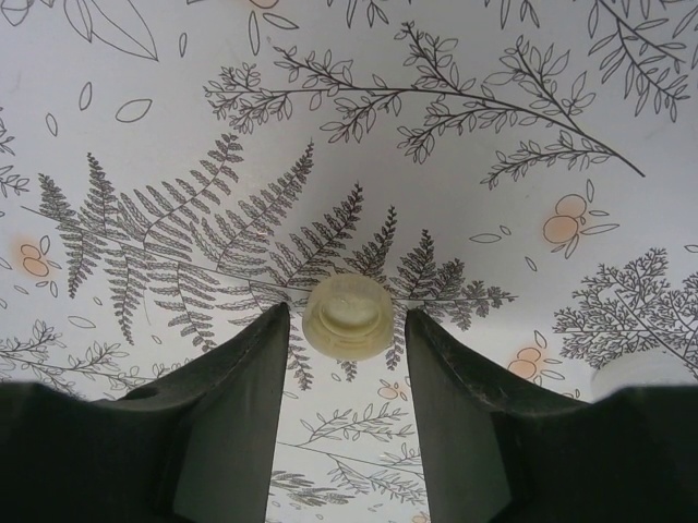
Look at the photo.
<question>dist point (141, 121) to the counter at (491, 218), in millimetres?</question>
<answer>106 millimetres or so.</answer>
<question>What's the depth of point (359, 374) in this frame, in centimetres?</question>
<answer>Its depth is about 16.9 centimetres.</answer>
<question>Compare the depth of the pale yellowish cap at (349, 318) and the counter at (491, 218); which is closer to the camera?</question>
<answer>The counter is in front.</answer>
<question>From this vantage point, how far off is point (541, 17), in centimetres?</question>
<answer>It's 10.1 centimetres away.</answer>
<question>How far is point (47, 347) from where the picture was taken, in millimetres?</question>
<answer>Depth: 176 millimetres.</answer>
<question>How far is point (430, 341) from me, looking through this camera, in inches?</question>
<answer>About 4.3 inches from the camera.</answer>
